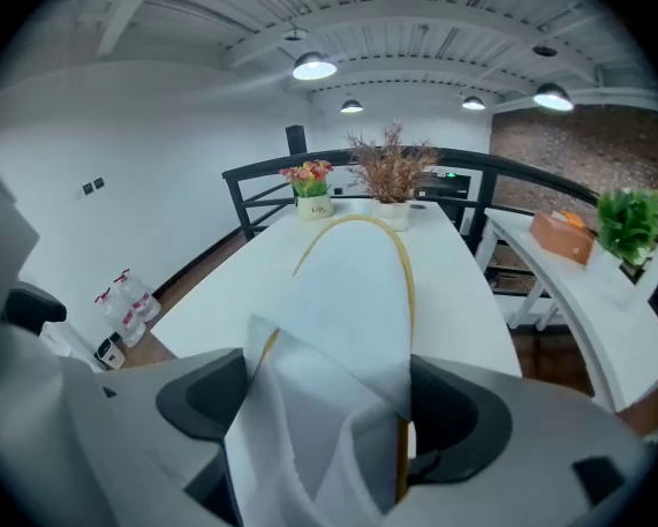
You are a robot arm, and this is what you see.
What's the z-distance of the surface at (187, 349) from the camera in mm?
213 millimetres
checking depth order, the surface at (272, 120) or the surface at (275, 243) nearer the camera?
the surface at (275, 243)
Identify whichever of the surface at (334, 140) and the surface at (273, 132) lies farther from the camera.
the surface at (334, 140)
the camera and the surface at (315, 206) more than 300 millimetres apart? Write 1 for yes and 0 for no.
1
So how far is the surface at (272, 120) from the surface at (187, 349) in mm?
4165 millimetres
I'd like the distance from the camera to the surface at (415, 246). Answer in mm.
394 millimetres
How much distance lies between the surface at (315, 206) and the surface at (275, 243), point to point in mm?
198 millimetres
